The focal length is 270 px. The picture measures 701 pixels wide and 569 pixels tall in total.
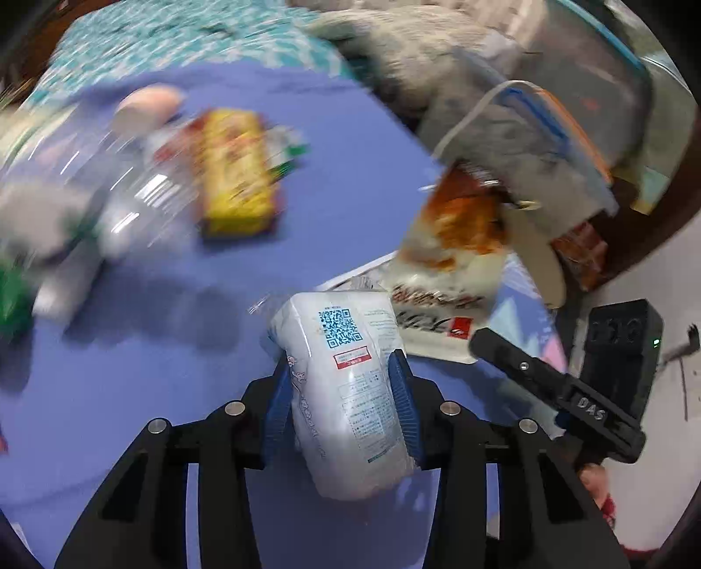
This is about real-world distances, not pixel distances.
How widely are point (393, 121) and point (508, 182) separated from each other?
0.264 m

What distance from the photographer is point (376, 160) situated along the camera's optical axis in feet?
0.954

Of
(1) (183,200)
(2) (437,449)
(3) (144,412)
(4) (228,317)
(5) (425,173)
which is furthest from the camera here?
(5) (425,173)

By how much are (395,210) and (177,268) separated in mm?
201

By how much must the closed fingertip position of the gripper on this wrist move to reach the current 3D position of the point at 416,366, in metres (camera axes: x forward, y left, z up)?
(0.051, -0.052, -0.017)

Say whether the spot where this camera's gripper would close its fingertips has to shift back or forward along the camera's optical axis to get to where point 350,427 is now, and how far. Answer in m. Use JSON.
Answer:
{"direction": "back", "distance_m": 0.030}

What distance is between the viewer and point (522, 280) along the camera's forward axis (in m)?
0.277

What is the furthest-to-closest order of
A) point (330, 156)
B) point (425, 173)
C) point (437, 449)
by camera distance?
point (425, 173)
point (330, 156)
point (437, 449)

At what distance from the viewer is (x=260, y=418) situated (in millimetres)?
74

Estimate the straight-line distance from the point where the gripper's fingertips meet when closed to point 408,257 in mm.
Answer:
67

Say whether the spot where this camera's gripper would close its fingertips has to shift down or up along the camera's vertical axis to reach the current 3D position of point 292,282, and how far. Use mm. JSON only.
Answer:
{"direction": "up", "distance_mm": 43}

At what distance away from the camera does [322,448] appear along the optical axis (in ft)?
0.321

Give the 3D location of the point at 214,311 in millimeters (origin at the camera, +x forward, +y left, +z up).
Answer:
(150, 79, -11)

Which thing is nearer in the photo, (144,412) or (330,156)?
(144,412)

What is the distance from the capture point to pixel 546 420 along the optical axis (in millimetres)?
204

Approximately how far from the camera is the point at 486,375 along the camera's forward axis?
20.1 centimetres

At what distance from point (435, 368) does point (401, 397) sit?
0.102 meters

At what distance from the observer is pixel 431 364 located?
0.186 metres

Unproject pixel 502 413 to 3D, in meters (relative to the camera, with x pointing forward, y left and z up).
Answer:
(0.190, -0.140, -0.106)

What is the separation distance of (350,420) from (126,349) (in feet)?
0.437

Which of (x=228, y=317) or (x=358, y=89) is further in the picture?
(x=358, y=89)

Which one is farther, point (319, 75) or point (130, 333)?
point (319, 75)

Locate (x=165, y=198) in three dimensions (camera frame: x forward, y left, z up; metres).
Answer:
(0.169, 0.141, 0.076)

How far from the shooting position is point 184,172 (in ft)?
0.603

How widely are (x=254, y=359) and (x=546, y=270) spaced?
50.2 centimetres

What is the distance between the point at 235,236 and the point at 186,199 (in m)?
0.058

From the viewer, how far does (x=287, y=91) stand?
32.1 centimetres
